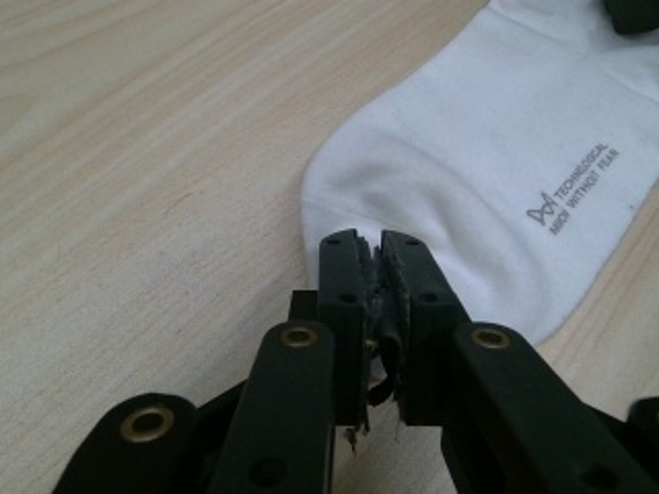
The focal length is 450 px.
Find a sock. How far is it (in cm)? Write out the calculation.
Location: (503, 159)
Opposite edges: (420, 69), (618, 237)
Size in the image = sqrt((618 - 420)**2 + (237 - 69)**2) = 260 px
Actual size ~ 8.0 cm
Distance from the camera = focal length * actual size / size in the image = 450 * 8.0 / 260 = 13.8 cm
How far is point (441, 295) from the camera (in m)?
0.08
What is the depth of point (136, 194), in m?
0.12
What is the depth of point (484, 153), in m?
0.13
